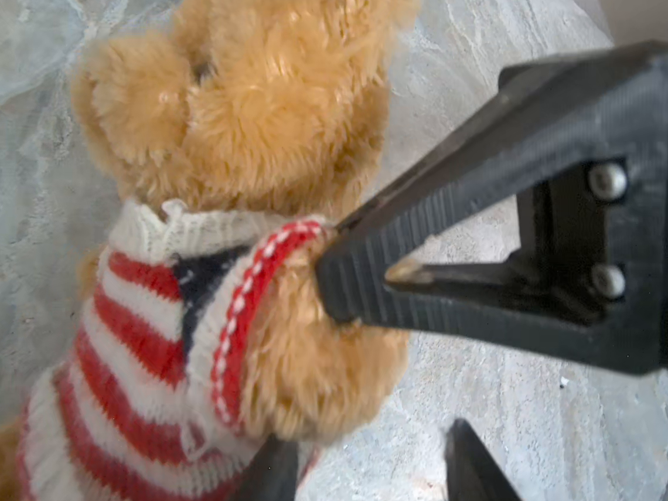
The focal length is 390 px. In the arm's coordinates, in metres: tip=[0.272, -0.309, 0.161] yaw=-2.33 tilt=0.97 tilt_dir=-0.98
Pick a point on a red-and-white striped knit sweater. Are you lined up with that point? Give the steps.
Red-and-white striped knit sweater: pixel (132, 329)
Going straight down, the gripper lands at: (280, 436)
Gap right in the image: about -0.061 m
Gap up in the image: about 0.026 m
Image right, in the arm's axes = (cos(yaw), sin(yaw)) = (cos(-2.33), sin(-2.33)) = (-0.688, -0.725)
Image up, in the arm's axes = (-sin(yaw), cos(yaw)) = (0.725, -0.688)
Move = gap right * image right + gap up * image up = -0.061 * (-0.688, -0.725) + 0.026 * (0.725, -0.688) = (0.061, 0.026) m
Target = tip + move = (0.272, -0.309) + (0.061, 0.026) = (0.333, -0.283) m
Distance to move = sqrt(0.061^2 + 0.026^2) = 0.066 m
Lined up (within 0.02 m)? 0.066 >= 0.02, so no
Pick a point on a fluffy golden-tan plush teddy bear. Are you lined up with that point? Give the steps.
Fluffy golden-tan plush teddy bear: pixel (254, 85)
Going straight down, the gripper lands at: (280, 436)
Gap right in the image: about -0.038 m
Gap up in the image: about 0.089 m
Image right, in the arm's axes = (cos(yaw), sin(yaw)) = (cos(-2.33), sin(-2.33)) = (-0.688, -0.725)
Image up, in the arm's axes = (-sin(yaw), cos(yaw)) = (0.725, -0.688)
Move = gap right * image right + gap up * image up = -0.038 * (-0.688, -0.725) + 0.089 * (0.725, -0.688) = (0.091, -0.034) m
Target = tip + move = (0.272, -0.309) + (0.091, -0.034) = (0.363, -0.343) m
Distance to move = sqrt(0.091^2 + (-0.034)^2) = 0.097 m
Lined up (within 0.02 m)? 0.097 >= 0.02, so no
